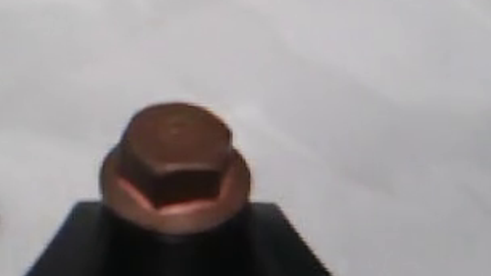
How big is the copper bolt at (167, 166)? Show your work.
True size ≈ 1.7 cm
Endpoints: (124, 137), (237, 212)
Apparent size = √((237 - 124)² + (212 - 137)²) = 136 px
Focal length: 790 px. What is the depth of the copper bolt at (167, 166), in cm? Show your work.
Distance = focal length · true size / apparent size = 790 · 1.7 / 136 = 9.9 cm
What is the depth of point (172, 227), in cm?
9.7
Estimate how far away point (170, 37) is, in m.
0.453
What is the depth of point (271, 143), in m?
0.415
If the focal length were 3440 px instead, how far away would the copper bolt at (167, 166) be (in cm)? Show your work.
Distance = focal length · true size / apparent size = 3440 · 1.7 / 136 = 43.0 cm
